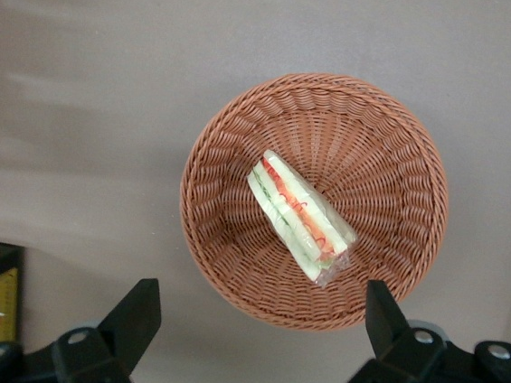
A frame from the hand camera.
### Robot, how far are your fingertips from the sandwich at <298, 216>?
0.180 meters

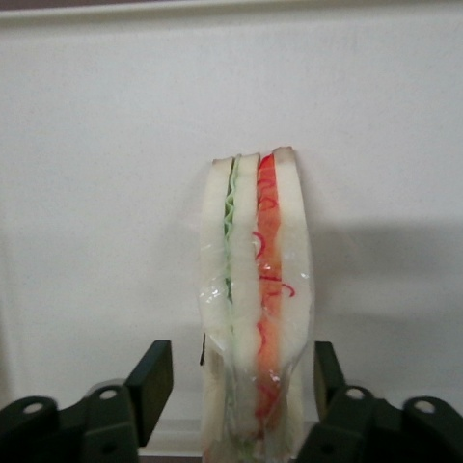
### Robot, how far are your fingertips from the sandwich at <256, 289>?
0.033 meters

